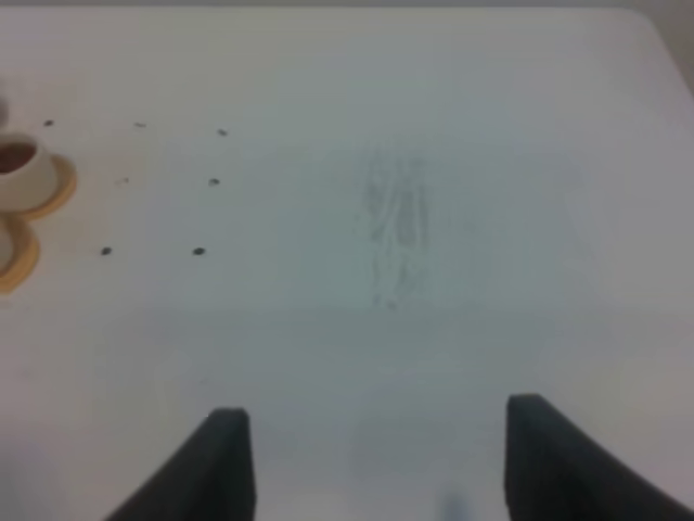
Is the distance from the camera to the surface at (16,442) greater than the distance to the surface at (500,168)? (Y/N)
N
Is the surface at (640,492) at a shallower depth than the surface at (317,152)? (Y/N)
Y
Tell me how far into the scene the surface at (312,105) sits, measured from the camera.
It's roughly 22.7 inches from the lens.
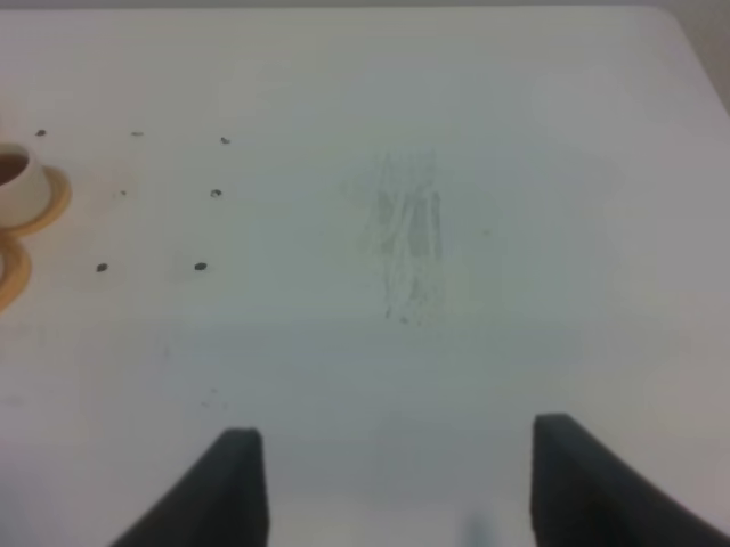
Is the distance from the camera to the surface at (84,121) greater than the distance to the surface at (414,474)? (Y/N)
Y
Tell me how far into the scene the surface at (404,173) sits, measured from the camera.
It's roughly 20.5 inches from the lens.
